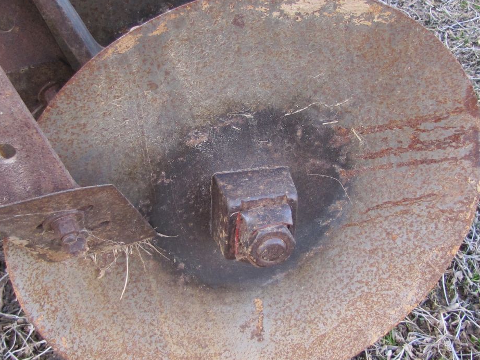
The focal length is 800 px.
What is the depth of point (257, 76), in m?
0.911
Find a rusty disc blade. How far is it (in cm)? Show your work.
Location: (253, 115)
Endpoints: (53, 347), (441, 47)
Apparent size = √((441 - 53)² + (347 - 47)²) = 490 px
True size ≈ 58.2 cm
Depth = focal length · true size / apparent size = 800 · 58.2 / 490 = 95.0 cm
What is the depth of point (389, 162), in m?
0.972
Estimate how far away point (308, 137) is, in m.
0.952
